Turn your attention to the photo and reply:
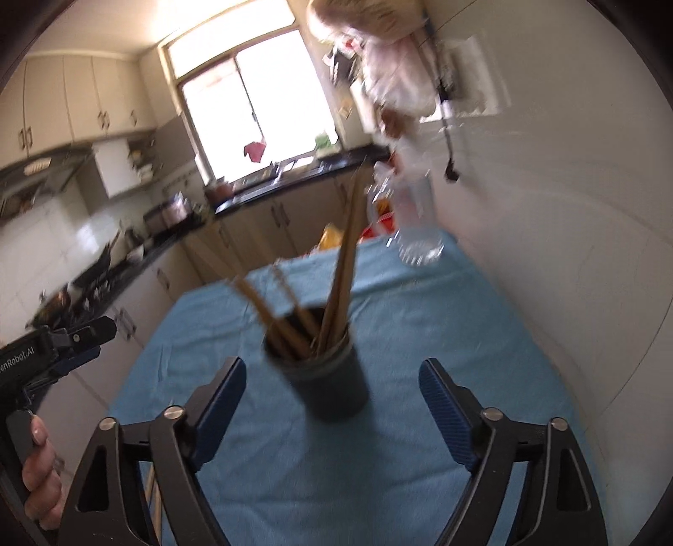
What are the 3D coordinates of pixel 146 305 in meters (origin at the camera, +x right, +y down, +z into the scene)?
(-0.987, 0.078, 1.118)

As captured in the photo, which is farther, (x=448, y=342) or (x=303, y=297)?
(x=303, y=297)

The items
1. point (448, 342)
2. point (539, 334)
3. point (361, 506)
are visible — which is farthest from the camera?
point (539, 334)

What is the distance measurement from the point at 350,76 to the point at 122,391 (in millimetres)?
1938

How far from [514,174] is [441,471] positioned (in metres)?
0.45

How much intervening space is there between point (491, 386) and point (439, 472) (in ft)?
0.34

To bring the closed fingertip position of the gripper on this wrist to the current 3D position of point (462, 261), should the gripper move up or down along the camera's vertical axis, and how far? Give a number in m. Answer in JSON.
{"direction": "up", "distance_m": 0.088}

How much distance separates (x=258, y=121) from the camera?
1.65 m

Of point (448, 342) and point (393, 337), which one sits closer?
point (448, 342)

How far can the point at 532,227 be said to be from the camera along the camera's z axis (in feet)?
1.07

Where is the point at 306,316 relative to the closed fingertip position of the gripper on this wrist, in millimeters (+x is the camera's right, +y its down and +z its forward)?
(-26, -12, 120)

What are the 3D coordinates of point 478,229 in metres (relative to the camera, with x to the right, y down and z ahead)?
(0.361, -0.151, 0.549)

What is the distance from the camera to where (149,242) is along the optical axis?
1.47 metres

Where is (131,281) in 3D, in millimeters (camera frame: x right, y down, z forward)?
(-1034, -50, 1037)

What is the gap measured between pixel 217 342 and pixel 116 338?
0.92 metres

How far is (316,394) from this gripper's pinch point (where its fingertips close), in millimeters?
102

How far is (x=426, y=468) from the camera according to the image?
0.17 m

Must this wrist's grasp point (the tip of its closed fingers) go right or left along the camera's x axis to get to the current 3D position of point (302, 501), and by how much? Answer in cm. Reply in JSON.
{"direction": "left", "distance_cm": 2.8}

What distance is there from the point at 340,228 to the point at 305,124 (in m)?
0.95

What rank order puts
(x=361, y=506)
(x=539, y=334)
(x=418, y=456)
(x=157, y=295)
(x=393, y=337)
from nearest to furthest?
(x=361, y=506)
(x=418, y=456)
(x=393, y=337)
(x=539, y=334)
(x=157, y=295)

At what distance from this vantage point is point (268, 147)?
1.76 metres

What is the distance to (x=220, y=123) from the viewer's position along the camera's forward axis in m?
1.64

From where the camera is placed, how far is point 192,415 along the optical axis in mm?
68

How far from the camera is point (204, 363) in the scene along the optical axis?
384mm

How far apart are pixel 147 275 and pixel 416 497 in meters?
1.51

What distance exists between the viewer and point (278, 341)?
232 millimetres

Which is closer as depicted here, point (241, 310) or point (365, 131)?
point (241, 310)
